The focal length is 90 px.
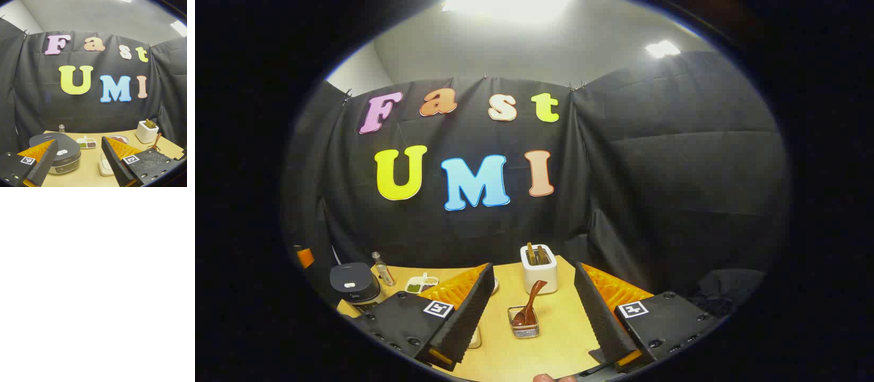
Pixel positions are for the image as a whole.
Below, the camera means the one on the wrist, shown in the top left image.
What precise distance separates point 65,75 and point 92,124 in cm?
63.8

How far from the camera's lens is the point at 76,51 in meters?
0.906

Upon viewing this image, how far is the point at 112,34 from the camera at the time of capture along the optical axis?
1000mm

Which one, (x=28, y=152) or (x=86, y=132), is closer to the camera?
(x=28, y=152)

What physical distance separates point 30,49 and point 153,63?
1.692 metres

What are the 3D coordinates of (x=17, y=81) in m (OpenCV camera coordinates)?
(-0.815, -0.152, 0.721)

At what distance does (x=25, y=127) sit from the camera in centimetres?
72.6

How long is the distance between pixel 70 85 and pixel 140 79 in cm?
85.3

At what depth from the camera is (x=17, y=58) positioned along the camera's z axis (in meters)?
0.717

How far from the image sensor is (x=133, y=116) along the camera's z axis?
1015 mm

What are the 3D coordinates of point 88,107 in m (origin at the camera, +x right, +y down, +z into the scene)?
(-0.046, 0.163, 0.916)

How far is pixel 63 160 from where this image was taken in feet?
0.779

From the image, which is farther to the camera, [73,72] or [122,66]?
[122,66]

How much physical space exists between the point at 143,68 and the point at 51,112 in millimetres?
1294

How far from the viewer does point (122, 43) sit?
3.354ft

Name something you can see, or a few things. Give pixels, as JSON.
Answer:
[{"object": "cooker", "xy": [59, 153]}, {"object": "table", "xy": [84, 178]}]

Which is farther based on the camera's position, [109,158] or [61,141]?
[61,141]

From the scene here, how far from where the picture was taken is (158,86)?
3.394ft
